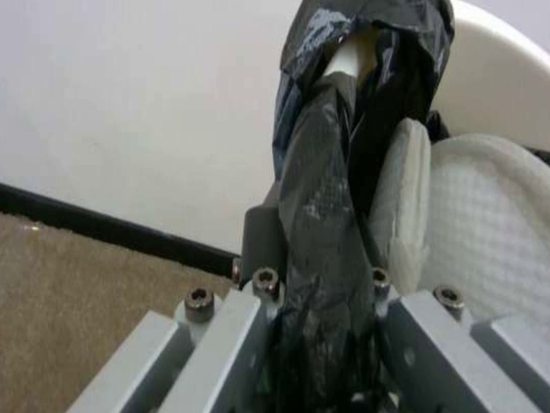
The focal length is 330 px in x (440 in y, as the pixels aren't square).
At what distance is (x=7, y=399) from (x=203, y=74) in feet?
1.482

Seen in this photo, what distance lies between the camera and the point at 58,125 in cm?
54.2

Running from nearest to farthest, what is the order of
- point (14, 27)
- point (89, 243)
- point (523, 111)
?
1. point (523, 111)
2. point (14, 27)
3. point (89, 243)

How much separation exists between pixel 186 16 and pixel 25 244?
43.3 cm

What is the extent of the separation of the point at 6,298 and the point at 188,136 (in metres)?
0.357

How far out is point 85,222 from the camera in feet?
2.099

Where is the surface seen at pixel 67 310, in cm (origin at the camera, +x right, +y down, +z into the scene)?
(-35.7, 13.3, 56.3)

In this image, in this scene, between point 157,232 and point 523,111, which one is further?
point 157,232

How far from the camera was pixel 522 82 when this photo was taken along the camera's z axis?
0.194m

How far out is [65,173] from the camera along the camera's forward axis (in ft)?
1.932

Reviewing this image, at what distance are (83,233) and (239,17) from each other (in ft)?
1.448

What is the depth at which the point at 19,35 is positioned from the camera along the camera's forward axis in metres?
0.470

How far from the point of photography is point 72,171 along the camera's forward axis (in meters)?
0.589

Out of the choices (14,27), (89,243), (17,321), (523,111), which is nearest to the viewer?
(523,111)

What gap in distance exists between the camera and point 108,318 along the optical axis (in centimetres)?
58.5

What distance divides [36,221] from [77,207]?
81 mm

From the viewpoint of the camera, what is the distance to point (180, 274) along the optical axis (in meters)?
0.698

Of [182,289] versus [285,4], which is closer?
[285,4]

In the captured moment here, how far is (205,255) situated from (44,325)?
0.295m

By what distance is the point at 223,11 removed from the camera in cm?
48.2

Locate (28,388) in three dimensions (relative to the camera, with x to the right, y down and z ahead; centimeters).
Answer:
(-36.0, 19.9, 47.7)

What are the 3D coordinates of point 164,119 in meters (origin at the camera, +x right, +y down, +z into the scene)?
(-0.187, -0.110, 0.556)

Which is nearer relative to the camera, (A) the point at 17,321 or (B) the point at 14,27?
(B) the point at 14,27
